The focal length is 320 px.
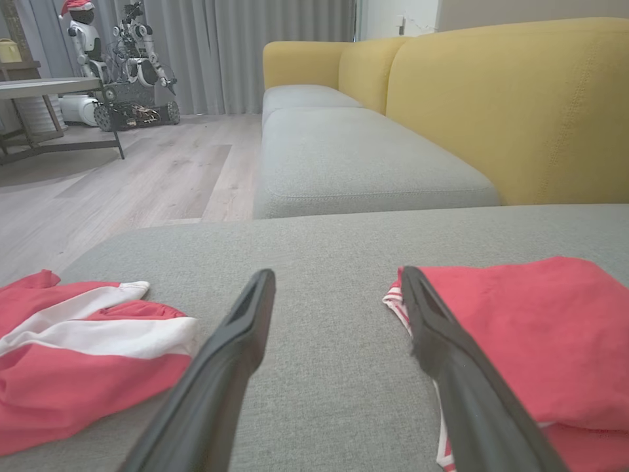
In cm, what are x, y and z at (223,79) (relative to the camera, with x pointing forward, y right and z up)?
(346.4, -94.2, 163.8)

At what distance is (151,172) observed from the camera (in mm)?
1866

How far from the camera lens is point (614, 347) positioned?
0.203m

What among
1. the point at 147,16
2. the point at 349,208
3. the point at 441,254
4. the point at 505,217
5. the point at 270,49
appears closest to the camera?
the point at 441,254

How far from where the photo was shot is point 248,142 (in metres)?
2.467

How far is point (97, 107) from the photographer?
2.804 meters

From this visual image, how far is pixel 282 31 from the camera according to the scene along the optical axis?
10.909 ft

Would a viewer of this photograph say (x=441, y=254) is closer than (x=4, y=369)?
No

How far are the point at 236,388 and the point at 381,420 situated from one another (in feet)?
0.563

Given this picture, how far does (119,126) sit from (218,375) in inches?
133.67

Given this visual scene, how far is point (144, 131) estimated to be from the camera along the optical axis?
9.248 feet

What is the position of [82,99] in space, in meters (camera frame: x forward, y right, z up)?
(2.875, -2.004, 1.182)

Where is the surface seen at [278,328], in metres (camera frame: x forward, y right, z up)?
(0.276, -0.031, -0.080)

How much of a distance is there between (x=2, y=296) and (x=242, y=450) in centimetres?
28.1

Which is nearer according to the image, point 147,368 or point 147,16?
point 147,368

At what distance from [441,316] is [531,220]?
0.473 meters

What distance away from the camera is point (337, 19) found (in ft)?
10.893

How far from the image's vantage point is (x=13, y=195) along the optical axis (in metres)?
1.586

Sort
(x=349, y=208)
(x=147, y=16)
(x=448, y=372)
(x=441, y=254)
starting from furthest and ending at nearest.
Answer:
(x=147, y=16) > (x=349, y=208) > (x=441, y=254) > (x=448, y=372)

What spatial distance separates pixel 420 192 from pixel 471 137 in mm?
351

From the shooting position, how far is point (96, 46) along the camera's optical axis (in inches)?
117.11

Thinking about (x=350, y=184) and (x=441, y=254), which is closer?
(x=441, y=254)

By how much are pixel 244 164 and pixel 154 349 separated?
1.875 meters
